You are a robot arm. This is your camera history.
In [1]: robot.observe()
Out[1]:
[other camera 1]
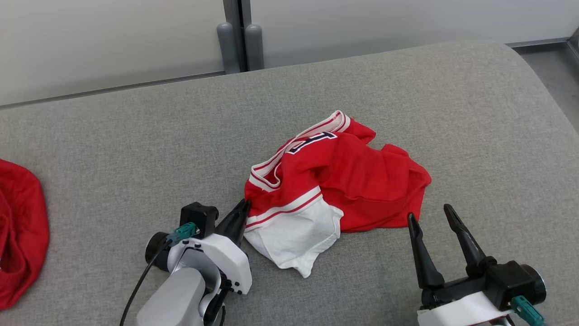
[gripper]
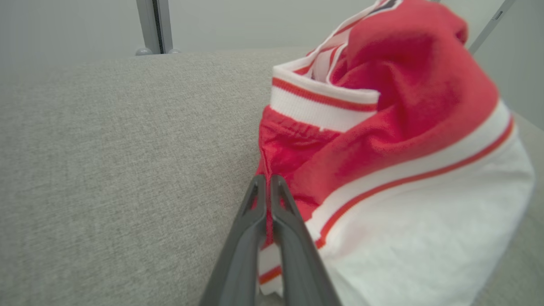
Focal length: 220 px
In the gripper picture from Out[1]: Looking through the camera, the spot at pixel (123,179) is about thirteen centimetres away.
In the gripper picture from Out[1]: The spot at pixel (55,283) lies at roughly nine centimetres from the camera.
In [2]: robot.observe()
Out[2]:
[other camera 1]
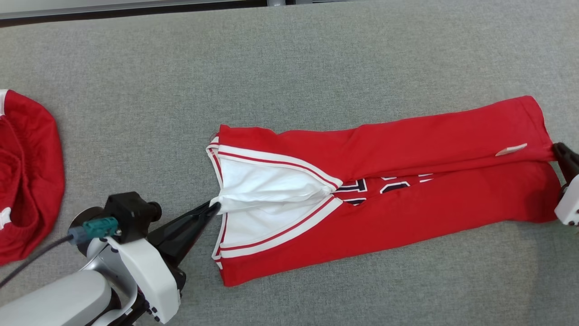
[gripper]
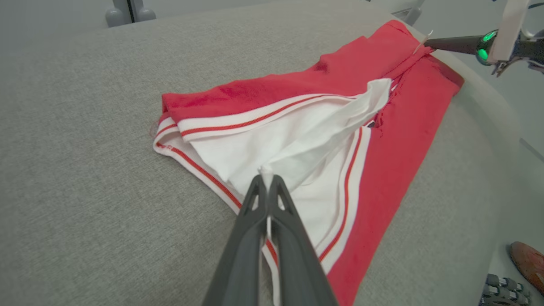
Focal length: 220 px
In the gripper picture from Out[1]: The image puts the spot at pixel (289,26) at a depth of sixty-five centimetres.
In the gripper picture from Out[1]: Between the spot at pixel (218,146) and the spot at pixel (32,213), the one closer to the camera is the spot at pixel (32,213).
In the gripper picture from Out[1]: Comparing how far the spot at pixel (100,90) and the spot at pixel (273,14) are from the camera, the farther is the spot at pixel (273,14).
